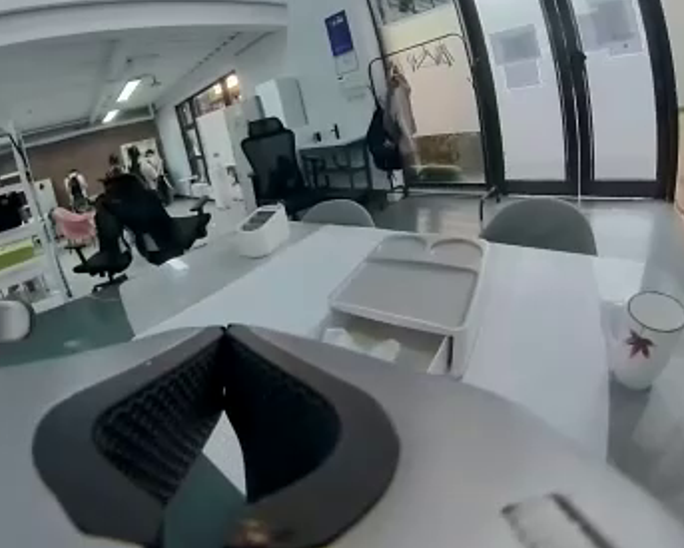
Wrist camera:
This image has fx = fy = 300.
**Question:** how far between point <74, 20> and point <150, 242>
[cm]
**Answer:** 202 cm.

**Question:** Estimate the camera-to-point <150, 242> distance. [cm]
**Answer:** 173 cm.

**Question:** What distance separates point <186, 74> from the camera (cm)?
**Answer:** 378 cm.

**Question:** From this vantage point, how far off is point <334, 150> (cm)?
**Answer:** 322 cm.

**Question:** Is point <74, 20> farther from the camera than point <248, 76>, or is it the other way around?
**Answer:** Point <248, 76>.

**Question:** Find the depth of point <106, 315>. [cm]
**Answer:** 191 cm.

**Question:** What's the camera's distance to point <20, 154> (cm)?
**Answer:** 131 cm.

